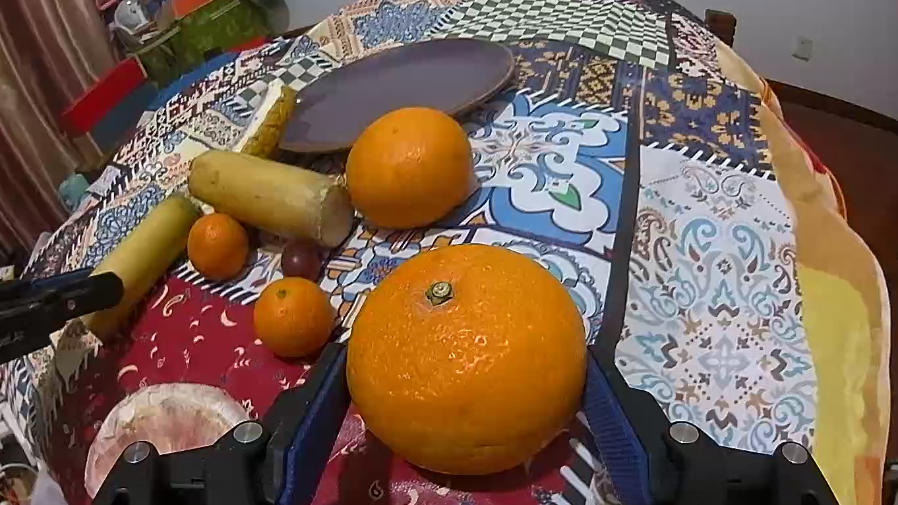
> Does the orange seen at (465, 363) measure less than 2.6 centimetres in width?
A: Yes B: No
B
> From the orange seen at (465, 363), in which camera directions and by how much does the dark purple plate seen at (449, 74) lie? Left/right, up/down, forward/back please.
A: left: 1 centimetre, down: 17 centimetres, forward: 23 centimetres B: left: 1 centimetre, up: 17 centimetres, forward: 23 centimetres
B
